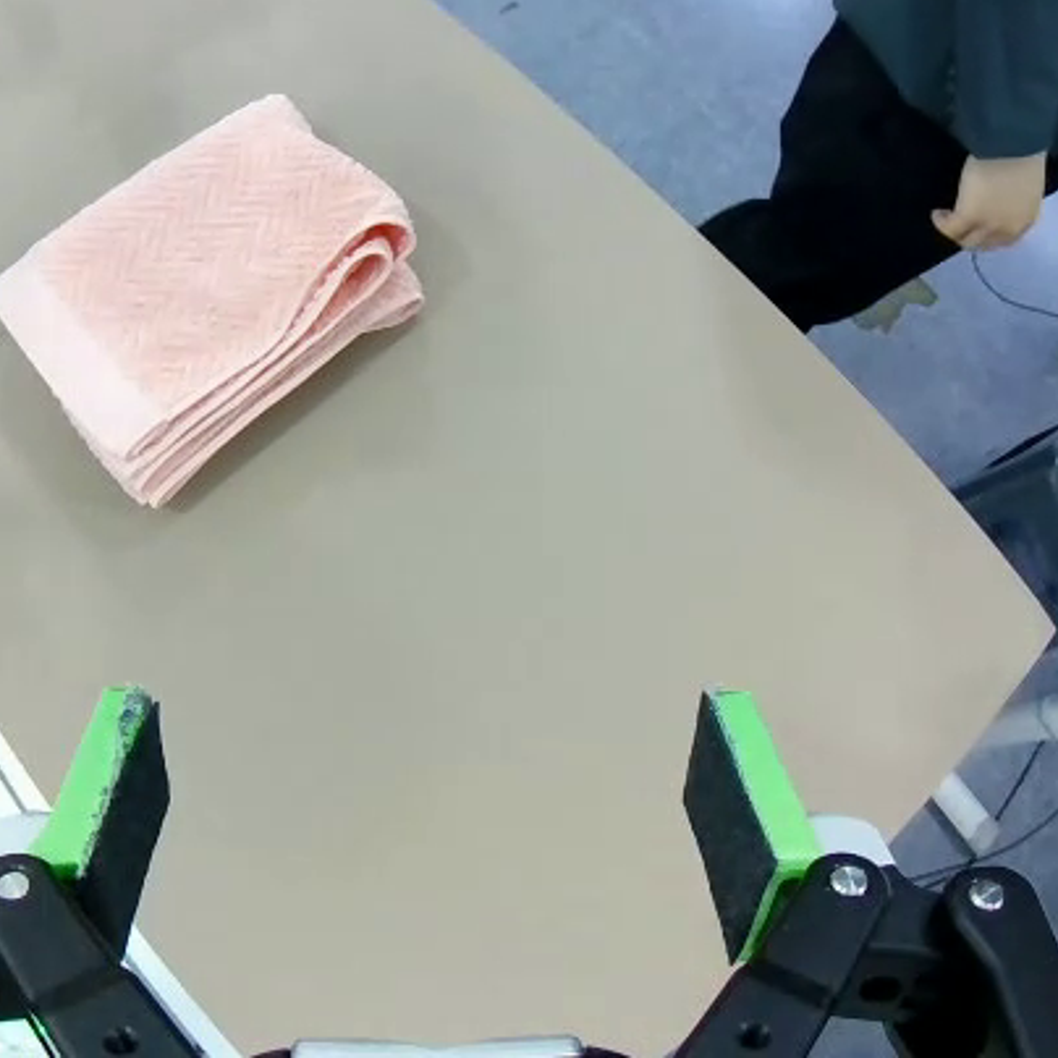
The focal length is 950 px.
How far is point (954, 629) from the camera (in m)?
0.560
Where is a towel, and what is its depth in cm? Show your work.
Pixel: (213, 297)
Endpoints: (61, 402), (369, 171)
Apparent size = √((369 − 61)² + (402 − 171)²) = 385 px
Actual size ≈ 24.6 cm
Depth = focal length × actual size ÷ apparent size = 950 × 24.6 ÷ 385 = 60.7 cm
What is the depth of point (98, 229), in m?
0.612
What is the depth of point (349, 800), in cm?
54.6
